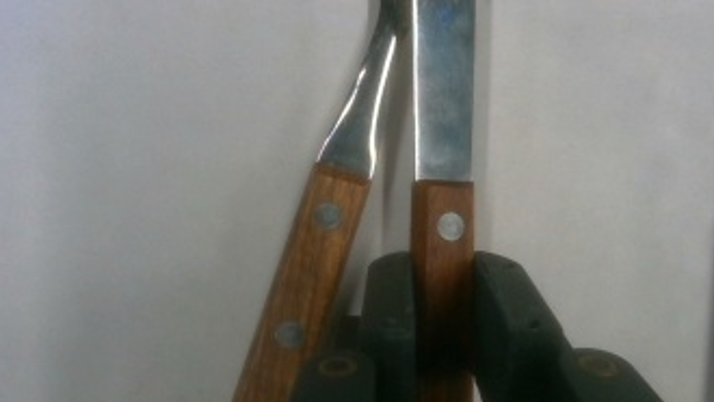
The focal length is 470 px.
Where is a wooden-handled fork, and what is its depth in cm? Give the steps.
Location: (314, 249)
Opposite edges: (297, 214), (353, 233)
Span in the image = √((353 - 297)² + (233 - 214)²) = 59 px
True span ≈ 1.3 cm
Depth = focal length · true span / span in the image = 470 · 1.3 / 59 = 10.4 cm
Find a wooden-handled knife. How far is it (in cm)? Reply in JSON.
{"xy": [442, 119], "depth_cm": 9.0}
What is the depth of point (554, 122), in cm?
12.0
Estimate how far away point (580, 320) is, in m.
0.123
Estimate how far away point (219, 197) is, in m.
0.111
